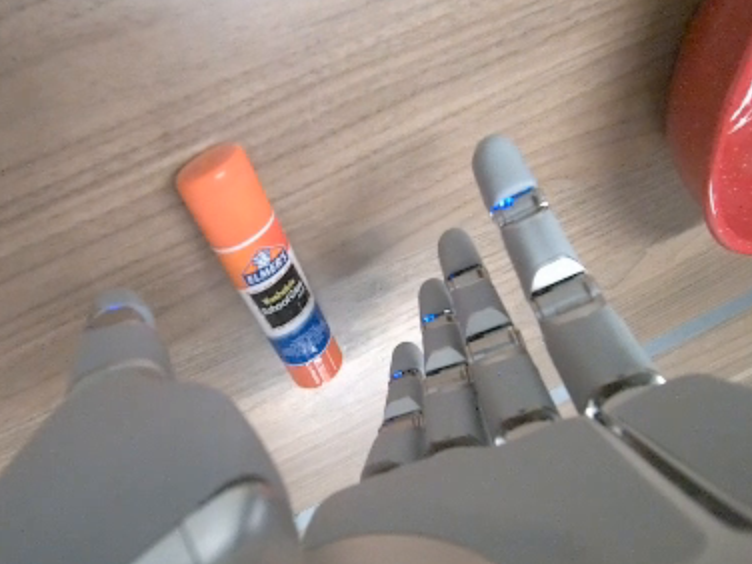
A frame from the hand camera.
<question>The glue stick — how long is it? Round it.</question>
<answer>about 11 cm</answer>
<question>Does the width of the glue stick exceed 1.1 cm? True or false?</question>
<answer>true</answer>
